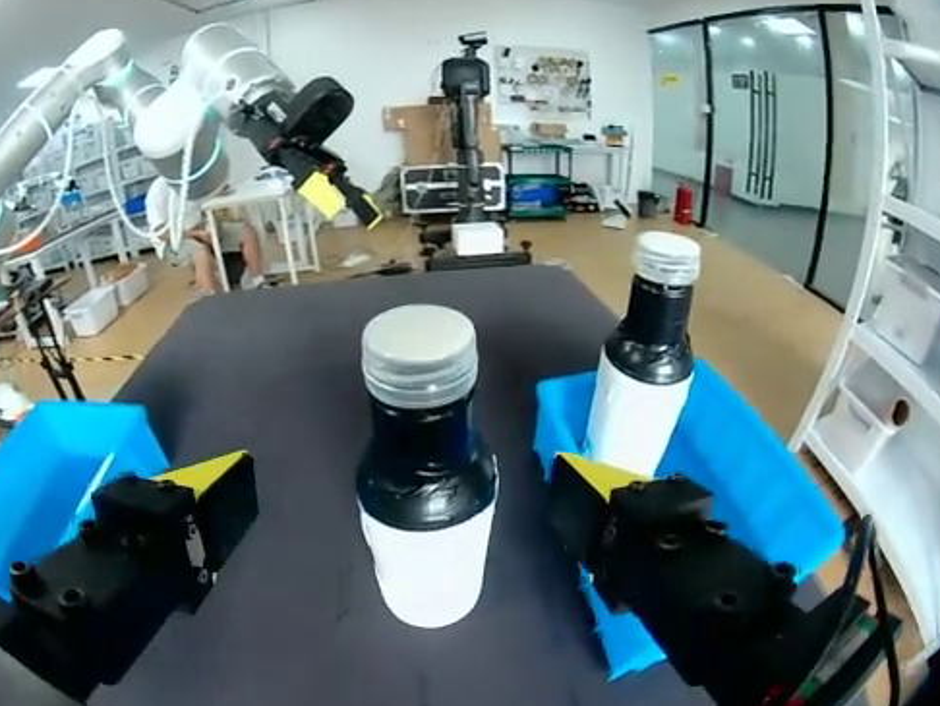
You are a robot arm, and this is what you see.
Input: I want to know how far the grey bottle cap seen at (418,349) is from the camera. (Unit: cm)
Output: 13.0 cm
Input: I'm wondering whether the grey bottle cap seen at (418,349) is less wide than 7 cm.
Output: Yes
